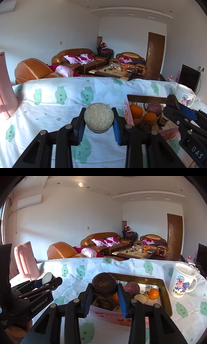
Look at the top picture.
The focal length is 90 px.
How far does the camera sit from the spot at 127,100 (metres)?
I'd say 0.235 m.
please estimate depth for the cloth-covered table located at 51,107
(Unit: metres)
0.239 m from the camera.
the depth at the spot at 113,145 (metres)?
About 0.152 m from the camera.
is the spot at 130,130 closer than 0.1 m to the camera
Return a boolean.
true
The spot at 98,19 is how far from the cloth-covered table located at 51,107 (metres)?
Roughly 5.147 m in a straight line.
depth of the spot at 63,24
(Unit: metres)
2.197 m from the camera.
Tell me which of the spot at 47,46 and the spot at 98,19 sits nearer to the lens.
Pretty sure it's the spot at 47,46.
